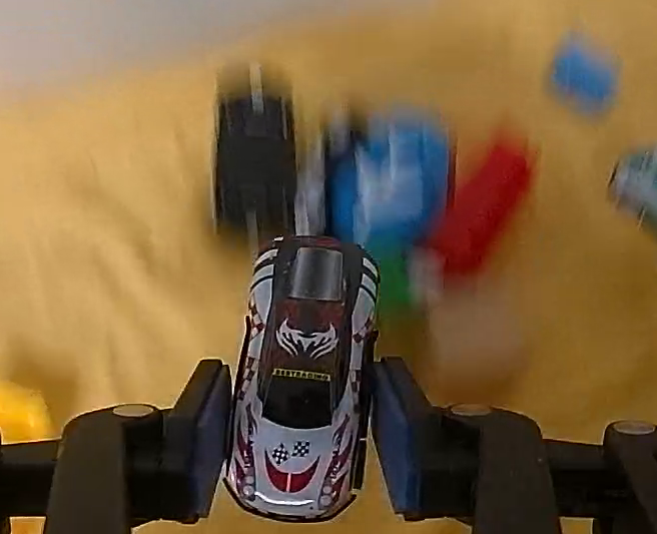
1. Length of the straight line joining the white car at pixel column 301, row 400 and point column 299, row 154? Roughly is fine.
17 cm.
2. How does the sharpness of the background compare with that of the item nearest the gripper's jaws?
The background is heavily blurred, whereas the item at the jaws is fairly sharp.
3. I want to know how far the white car at pixel column 301, row 400 is from the camera. Roughly is fine.
13 cm.
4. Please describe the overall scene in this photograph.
A black gripper holds a white toy car with red and black racing decorations above a yellow surface. Beyond it lie several blurred objects in colours including black, blue, red and green. A pale grey area is visible at the upper left.
5. How much further from the lens than point column 297, row 451 is point column 553, row 413? Roughly is fine.
11 cm.
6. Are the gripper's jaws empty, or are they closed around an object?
The jaws are closed around a toy car.
